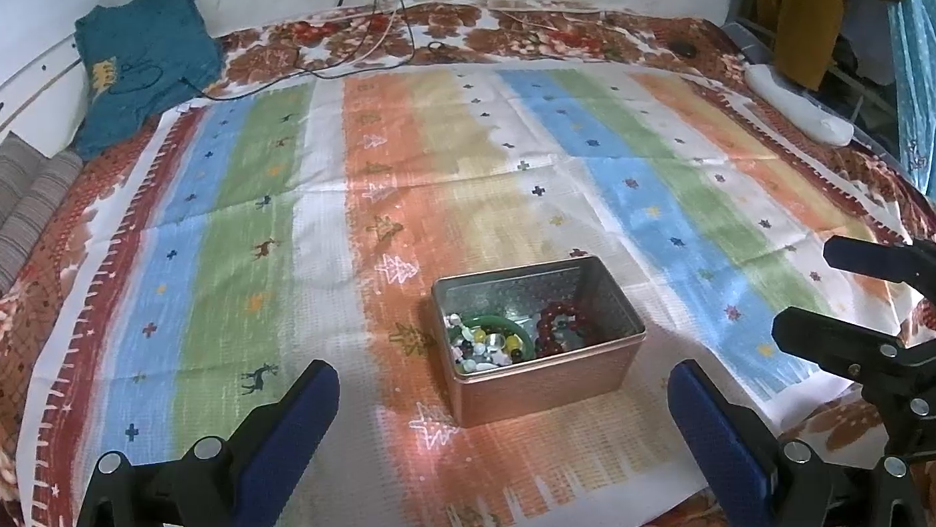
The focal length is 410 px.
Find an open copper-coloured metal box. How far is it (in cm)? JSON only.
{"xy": [542, 385], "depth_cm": 26.8}
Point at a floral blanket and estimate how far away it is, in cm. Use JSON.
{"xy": [562, 32], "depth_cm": 99.4}
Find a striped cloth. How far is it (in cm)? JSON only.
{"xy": [229, 185], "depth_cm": 45.7}
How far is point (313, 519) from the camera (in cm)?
20.3
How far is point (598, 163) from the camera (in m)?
0.568
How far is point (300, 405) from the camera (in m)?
0.086
